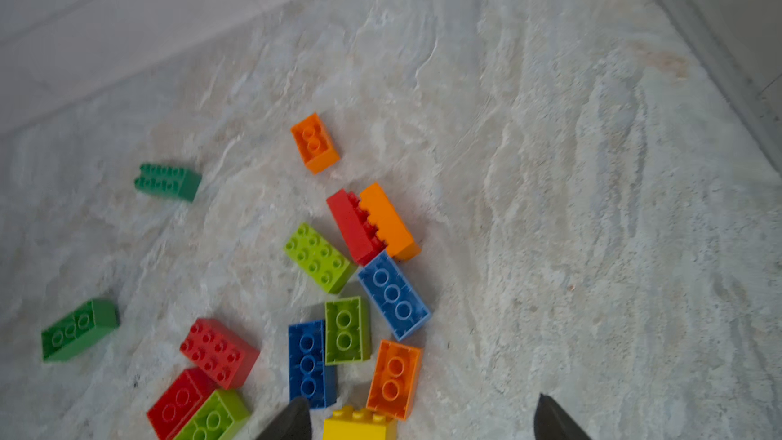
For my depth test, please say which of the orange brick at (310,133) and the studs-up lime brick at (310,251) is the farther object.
the orange brick
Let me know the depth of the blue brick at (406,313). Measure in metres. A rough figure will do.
approximately 0.25 metres
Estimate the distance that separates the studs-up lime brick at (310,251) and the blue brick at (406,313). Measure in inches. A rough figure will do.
approximately 4 inches
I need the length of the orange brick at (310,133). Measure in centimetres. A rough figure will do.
approximately 6 centimetres
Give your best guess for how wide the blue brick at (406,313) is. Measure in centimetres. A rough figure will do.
approximately 3 centimetres
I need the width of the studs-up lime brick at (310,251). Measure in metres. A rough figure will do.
approximately 0.03 metres
